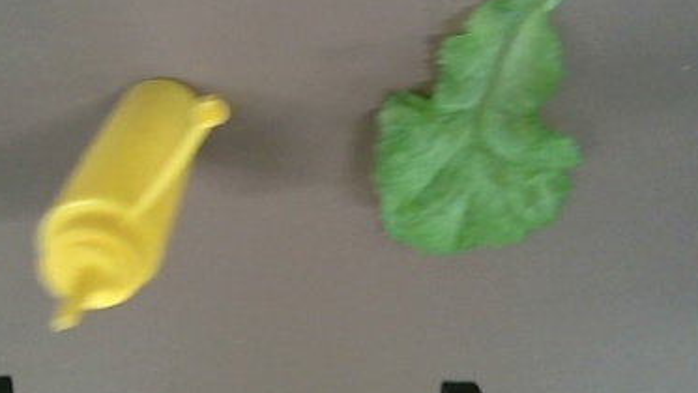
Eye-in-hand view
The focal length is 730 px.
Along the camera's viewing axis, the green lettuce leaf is 41.1 centimetres out.
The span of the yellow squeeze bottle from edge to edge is 4.8 centimetres.
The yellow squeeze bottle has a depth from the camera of 27.6 centimetres.
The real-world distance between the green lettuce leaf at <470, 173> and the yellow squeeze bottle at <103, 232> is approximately 22.2 centimetres.
